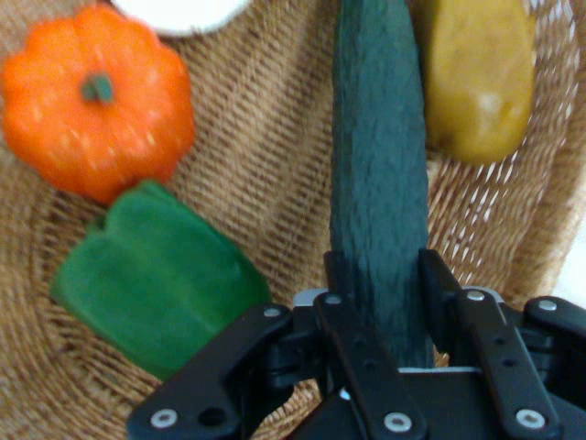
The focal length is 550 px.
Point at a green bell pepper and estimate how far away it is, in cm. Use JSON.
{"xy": [157, 283], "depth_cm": 21.4}
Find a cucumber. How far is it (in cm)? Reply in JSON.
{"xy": [379, 175], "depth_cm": 19.5}
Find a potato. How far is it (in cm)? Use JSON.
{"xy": [477, 78], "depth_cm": 24.5}
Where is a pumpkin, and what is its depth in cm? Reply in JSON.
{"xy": [96, 102], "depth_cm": 22.9}
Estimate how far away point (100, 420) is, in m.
0.261
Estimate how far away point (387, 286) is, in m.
0.184
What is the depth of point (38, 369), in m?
0.260
